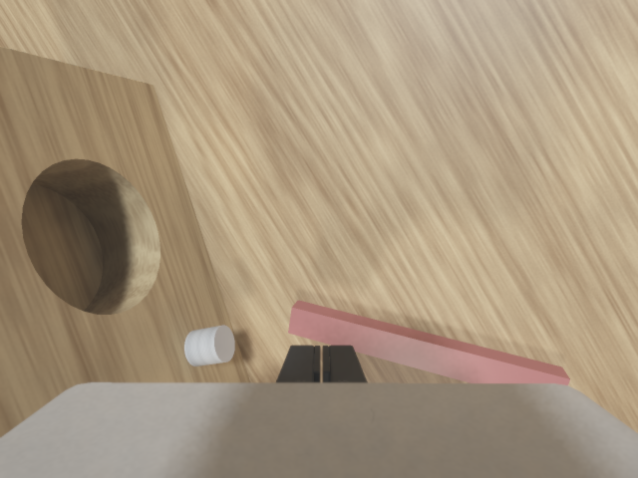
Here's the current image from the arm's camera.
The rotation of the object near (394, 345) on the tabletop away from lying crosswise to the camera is 9 degrees.
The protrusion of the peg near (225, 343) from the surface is 14 mm.
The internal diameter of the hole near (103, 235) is 52 mm.
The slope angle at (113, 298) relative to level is 64 degrees.
